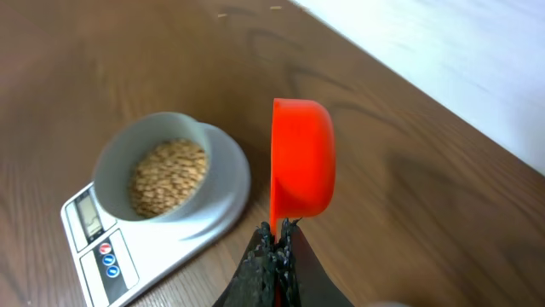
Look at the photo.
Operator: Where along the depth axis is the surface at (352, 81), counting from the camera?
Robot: Around 0.389 m
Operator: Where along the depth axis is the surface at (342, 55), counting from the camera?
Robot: Around 0.415 m
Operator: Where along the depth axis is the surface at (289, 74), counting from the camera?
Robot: Around 0.411 m
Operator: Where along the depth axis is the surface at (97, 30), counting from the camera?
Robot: Around 0.531 m
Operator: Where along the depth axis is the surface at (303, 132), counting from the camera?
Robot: Around 0.125 m
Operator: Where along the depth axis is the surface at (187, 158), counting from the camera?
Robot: Around 0.302 m
